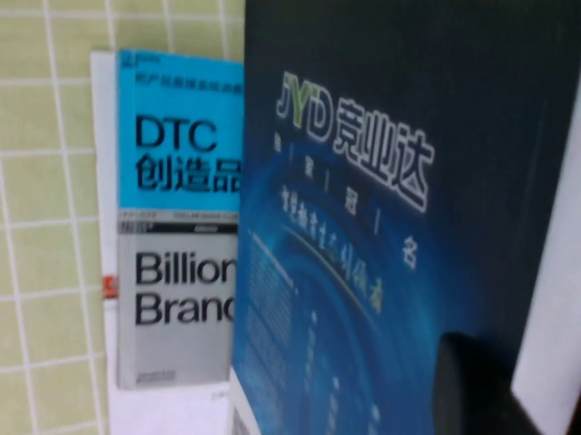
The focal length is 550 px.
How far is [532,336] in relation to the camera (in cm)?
9.4

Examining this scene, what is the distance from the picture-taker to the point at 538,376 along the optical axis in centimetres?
9.6

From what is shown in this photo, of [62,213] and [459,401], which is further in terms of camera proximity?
[62,213]

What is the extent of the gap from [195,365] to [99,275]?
91 mm

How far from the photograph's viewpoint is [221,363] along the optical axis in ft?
1.20

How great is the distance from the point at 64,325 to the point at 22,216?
8.0cm

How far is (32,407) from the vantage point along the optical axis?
0.38 meters

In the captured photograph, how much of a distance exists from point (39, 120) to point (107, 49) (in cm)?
6.5

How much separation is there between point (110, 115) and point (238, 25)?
0.11 meters

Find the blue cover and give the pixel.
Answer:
(363, 227)

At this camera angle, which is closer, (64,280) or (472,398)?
(472,398)

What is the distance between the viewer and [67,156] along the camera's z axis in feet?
1.21

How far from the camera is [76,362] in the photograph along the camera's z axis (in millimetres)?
386

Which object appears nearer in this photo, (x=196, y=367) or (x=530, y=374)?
(x=530, y=374)

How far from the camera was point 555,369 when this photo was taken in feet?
0.31

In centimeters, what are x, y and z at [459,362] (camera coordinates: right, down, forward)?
(3.2, 2.5, 10.0)

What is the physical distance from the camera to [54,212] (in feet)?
1.22

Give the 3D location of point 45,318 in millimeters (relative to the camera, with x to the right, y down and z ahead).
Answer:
(-163, 65, 379)
